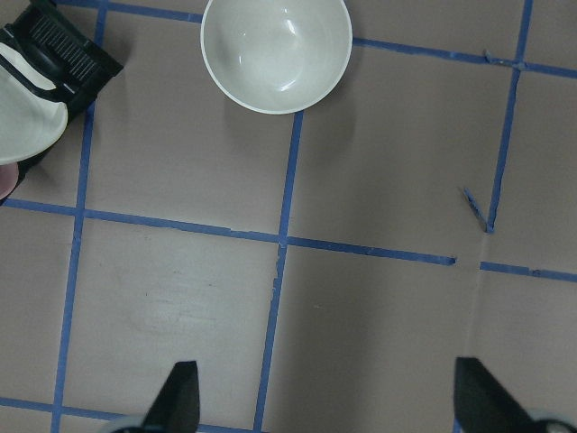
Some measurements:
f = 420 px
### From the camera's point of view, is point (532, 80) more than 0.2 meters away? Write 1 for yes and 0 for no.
1

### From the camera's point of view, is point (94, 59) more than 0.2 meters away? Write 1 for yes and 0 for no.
1

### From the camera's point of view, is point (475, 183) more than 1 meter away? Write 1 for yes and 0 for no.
0

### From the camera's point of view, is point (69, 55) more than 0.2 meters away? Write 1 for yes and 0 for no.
1

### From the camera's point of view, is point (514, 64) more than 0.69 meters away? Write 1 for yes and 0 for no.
0

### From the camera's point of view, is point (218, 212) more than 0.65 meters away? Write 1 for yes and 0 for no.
0

